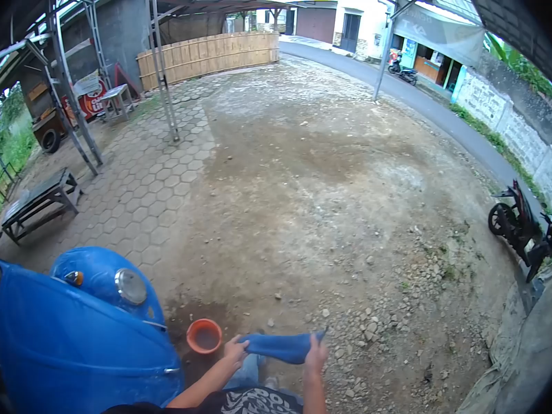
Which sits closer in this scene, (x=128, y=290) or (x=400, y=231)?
(x=128, y=290)

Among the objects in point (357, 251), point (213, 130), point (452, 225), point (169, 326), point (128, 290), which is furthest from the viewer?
point (213, 130)

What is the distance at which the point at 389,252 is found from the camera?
1.740 meters

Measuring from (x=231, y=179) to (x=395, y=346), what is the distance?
2.256 m

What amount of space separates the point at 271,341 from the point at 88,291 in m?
0.980

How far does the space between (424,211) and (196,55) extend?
16.751 feet

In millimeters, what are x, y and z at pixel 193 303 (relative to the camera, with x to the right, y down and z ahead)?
(-627, 733, 1412)

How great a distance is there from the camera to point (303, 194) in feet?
6.897

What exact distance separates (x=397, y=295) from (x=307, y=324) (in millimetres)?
821

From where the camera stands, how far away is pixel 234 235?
6.005ft

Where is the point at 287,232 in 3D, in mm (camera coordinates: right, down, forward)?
(105, 223, 1843)

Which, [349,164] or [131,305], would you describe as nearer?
[131,305]

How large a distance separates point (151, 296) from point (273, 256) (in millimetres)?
1005

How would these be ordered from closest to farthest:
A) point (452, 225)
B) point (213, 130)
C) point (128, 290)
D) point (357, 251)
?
point (128, 290) < point (357, 251) < point (452, 225) < point (213, 130)

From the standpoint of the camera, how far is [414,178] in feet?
7.998

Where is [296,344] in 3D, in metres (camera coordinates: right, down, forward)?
(0.059, 0.375, 0.493)

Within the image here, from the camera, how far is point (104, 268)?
2.867ft

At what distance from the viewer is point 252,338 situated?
1.876 feet

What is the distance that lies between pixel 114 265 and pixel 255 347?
991mm

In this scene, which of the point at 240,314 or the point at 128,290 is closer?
the point at 128,290

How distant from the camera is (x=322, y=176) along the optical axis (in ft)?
7.569

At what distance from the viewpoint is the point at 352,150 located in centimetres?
270.4

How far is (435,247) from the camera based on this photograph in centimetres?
174.5
